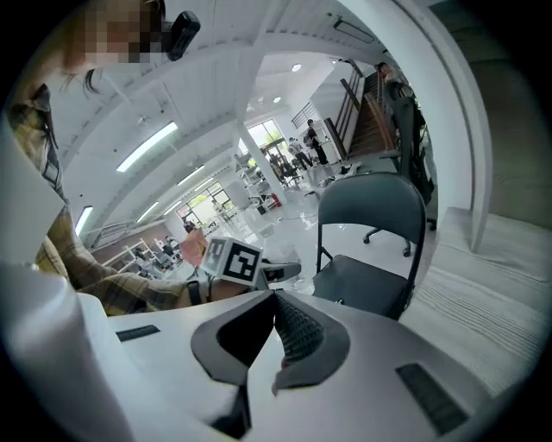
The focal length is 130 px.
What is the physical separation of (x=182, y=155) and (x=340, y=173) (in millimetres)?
3684

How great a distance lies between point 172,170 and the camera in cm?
299.2

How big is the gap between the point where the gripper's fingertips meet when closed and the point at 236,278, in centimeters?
10.0

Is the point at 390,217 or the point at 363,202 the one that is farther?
the point at 363,202

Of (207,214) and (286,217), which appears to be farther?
(207,214)

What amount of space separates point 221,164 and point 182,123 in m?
2.629

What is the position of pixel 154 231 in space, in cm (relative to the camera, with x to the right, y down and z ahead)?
(-504.8, 31.5, 424.7)

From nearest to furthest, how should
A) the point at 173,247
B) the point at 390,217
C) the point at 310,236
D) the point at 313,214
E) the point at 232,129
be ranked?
the point at 390,217 → the point at 310,236 → the point at 313,214 → the point at 232,129 → the point at 173,247

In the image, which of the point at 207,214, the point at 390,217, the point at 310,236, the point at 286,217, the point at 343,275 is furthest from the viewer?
the point at 207,214

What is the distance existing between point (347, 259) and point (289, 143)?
15.598 ft

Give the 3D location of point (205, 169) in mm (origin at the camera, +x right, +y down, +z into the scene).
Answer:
(-2602, -2020, 4260)

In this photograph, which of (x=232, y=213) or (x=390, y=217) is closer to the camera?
(x=390, y=217)

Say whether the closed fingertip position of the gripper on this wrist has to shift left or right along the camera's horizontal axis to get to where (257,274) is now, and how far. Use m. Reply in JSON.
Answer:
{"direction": "left", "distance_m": 0.024}

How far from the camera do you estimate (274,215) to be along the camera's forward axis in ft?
10.344

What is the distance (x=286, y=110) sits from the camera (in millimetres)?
3839

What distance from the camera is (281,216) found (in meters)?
2.891

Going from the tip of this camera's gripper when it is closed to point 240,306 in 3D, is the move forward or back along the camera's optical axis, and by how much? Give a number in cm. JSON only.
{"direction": "back", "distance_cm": 3.0}

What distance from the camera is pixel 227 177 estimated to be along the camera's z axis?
465.5cm

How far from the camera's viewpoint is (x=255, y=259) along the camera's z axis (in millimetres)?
207

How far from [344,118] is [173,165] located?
16.576ft

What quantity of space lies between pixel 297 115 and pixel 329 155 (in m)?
1.885

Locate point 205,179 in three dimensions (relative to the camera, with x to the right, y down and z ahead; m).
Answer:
(-2.658, -1.704, 4.419)

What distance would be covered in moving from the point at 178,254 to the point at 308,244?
3820 mm

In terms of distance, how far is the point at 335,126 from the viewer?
3.014 m

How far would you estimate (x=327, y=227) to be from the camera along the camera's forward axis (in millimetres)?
1639

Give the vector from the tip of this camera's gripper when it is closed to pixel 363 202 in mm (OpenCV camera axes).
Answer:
(306, -127, 285)

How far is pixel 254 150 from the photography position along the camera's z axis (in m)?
3.152
